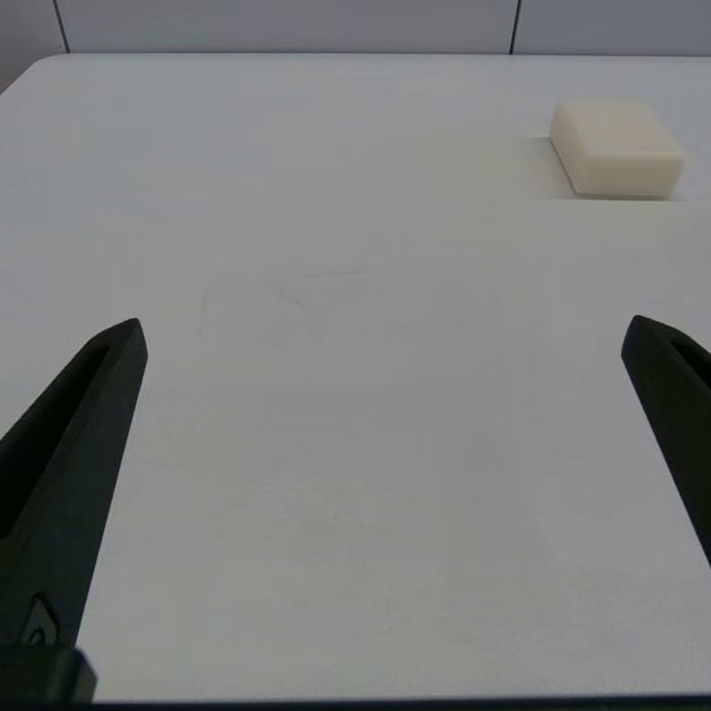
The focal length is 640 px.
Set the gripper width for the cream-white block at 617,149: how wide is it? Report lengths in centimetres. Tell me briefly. Probably around 7.6 centimeters.
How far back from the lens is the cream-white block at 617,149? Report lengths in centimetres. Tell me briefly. Its depth is about 37.1 centimeters.
